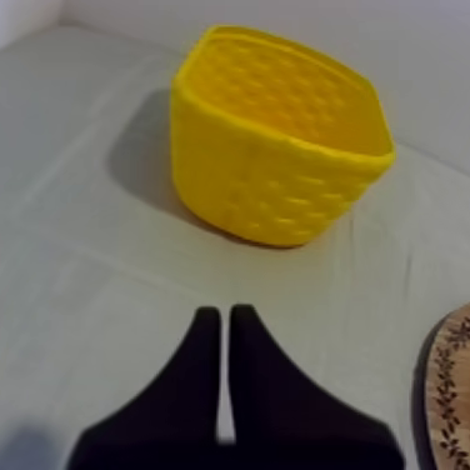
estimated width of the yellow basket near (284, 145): 173 millimetres
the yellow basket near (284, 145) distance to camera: 347 millimetres
